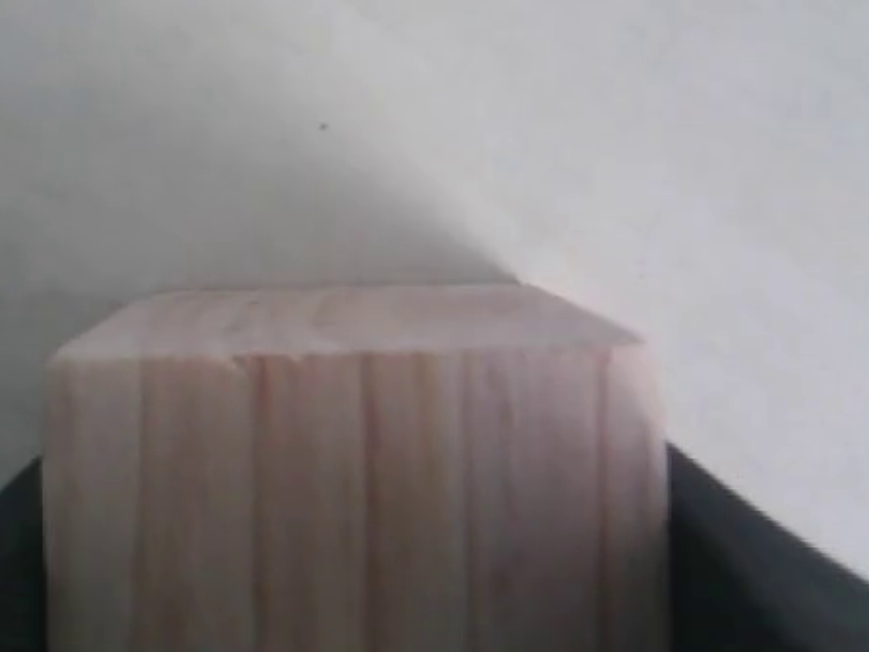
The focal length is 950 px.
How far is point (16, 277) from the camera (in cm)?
15.1
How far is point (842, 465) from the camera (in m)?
0.153
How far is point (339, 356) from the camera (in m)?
0.086
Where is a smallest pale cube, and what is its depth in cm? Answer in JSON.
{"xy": [357, 513], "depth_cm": 8.5}
